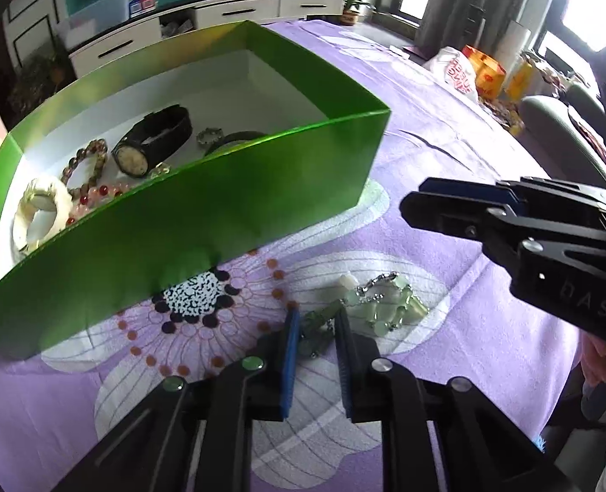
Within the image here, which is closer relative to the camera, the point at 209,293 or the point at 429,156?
the point at 209,293

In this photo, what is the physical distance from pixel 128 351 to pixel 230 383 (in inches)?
3.41

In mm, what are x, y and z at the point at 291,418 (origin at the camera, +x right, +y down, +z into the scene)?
(-6, 82, 105)

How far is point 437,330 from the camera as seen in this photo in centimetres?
12.9

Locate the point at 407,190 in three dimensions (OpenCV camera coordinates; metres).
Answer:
(0.075, -0.040, 0.175)

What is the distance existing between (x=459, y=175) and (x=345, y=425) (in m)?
0.209

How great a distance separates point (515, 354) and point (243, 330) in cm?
17.5

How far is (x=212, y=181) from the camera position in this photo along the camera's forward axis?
8.6 cm

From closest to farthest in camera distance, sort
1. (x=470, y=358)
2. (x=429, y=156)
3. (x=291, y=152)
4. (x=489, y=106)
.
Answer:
(x=291, y=152) < (x=470, y=358) < (x=429, y=156) < (x=489, y=106)

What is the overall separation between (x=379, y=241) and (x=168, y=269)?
0.389 ft

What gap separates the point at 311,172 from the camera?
11.1 cm

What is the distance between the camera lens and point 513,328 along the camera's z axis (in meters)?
0.129

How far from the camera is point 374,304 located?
11.9 centimetres

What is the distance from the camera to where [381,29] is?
184.5 cm

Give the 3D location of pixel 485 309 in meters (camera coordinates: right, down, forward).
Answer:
(0.118, 0.041, 0.135)

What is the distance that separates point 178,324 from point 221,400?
0.073m

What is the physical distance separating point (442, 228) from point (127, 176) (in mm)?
214

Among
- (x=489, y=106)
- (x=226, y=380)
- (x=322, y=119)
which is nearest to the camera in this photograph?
(x=226, y=380)

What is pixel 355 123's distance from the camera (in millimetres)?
97

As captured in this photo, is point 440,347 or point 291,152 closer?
point 291,152

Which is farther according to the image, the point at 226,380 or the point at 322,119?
the point at 322,119

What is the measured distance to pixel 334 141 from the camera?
0.100 meters

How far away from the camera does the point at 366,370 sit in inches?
3.05
